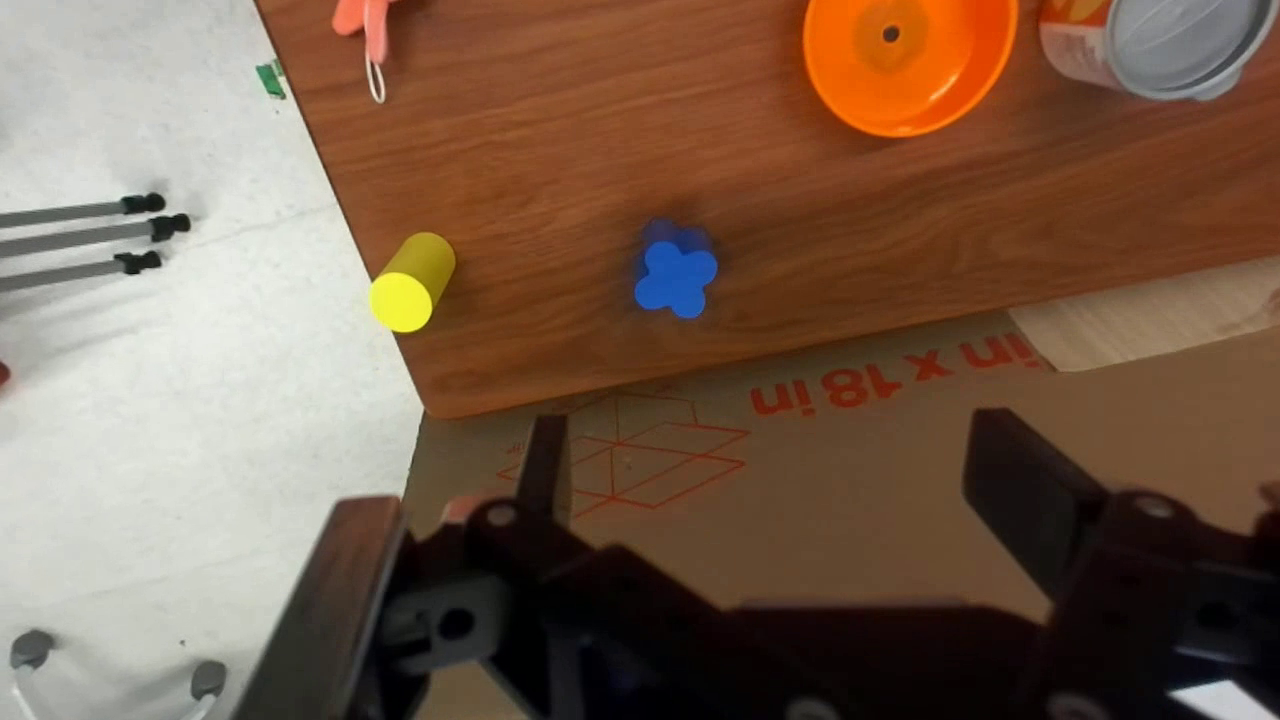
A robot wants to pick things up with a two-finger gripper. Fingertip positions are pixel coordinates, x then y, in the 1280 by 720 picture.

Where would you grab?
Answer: [[375, 244], [461, 309]]

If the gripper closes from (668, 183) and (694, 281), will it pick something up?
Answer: No

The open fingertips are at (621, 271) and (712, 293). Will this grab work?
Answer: Yes

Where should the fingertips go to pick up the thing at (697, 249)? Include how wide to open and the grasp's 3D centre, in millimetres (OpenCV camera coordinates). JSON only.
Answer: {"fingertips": [[618, 250], [727, 277]], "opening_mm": 59, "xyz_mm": [16, -52, 387]}

